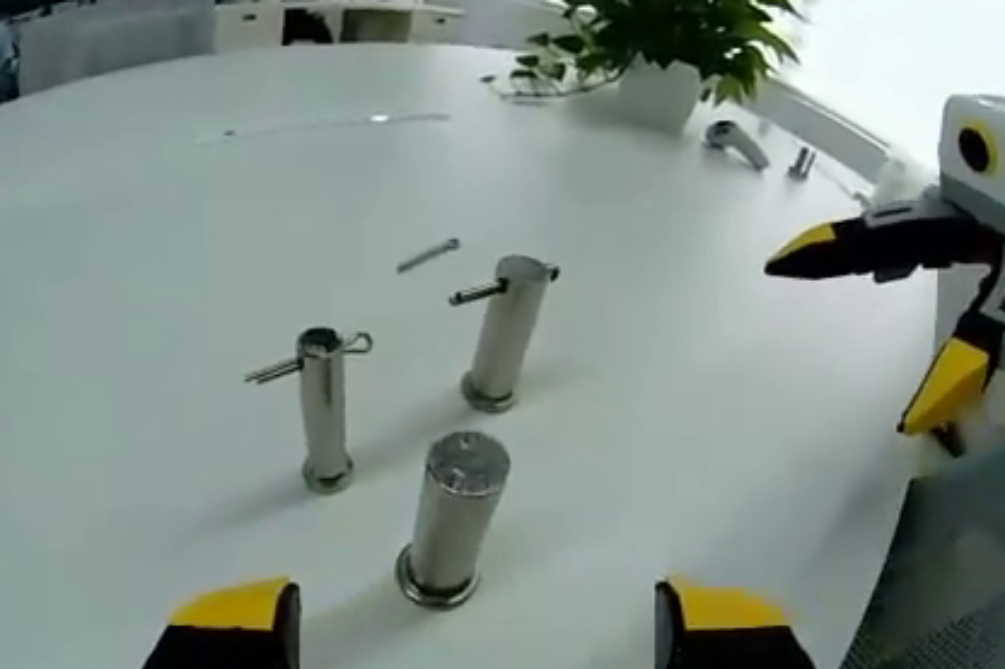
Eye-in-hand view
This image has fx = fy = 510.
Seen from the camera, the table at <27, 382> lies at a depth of 6.9 inches.
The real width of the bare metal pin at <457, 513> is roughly 0.7 inches.
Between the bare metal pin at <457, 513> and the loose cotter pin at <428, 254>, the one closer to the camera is the bare metal pin.
